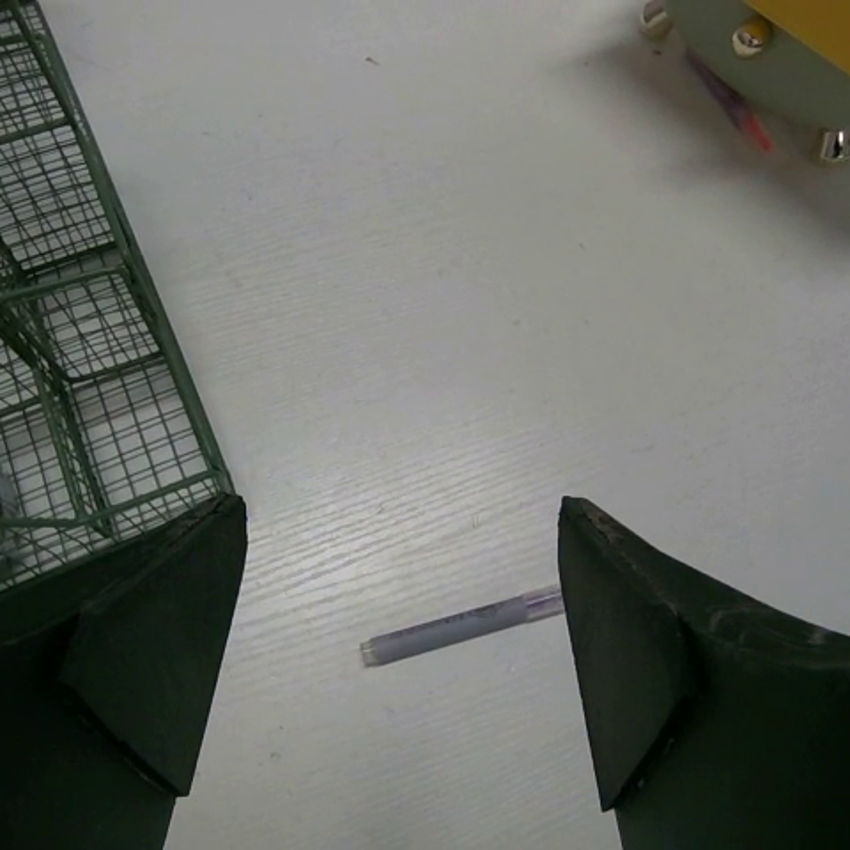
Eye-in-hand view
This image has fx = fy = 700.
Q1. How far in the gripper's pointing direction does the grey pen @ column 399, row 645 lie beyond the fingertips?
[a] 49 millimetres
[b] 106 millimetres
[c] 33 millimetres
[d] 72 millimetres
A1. a

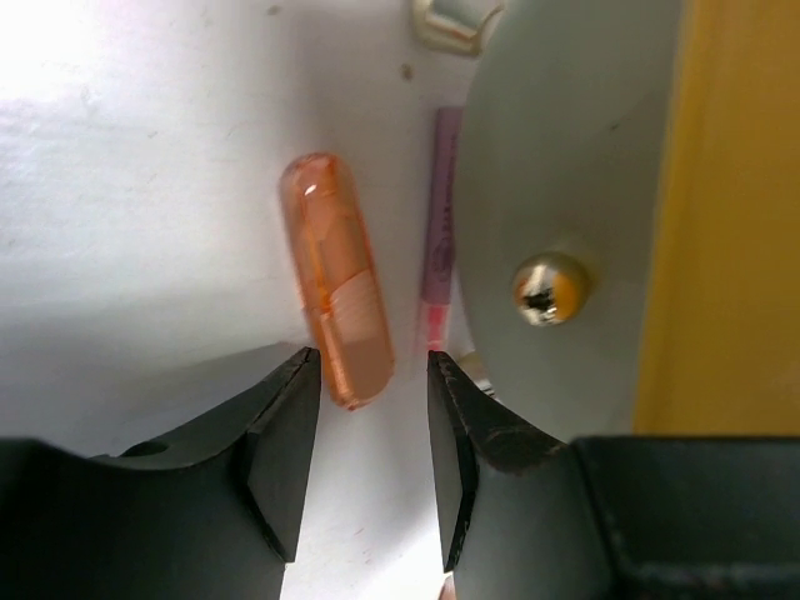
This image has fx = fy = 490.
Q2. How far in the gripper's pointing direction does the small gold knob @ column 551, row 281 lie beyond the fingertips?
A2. 16 millimetres.

